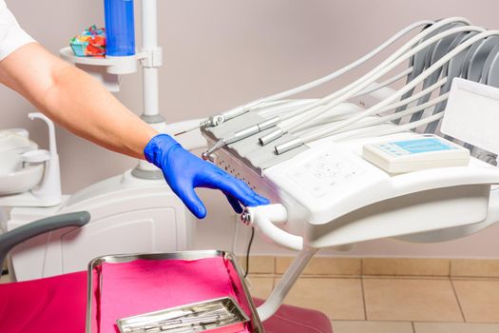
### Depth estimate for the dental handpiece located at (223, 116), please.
1.97m

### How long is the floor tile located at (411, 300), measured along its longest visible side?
0.27m

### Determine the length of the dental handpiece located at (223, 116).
0.18m

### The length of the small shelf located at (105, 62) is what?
0.17m

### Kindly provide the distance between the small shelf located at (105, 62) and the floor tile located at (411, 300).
1.24m

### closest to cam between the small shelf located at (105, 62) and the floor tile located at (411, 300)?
The small shelf

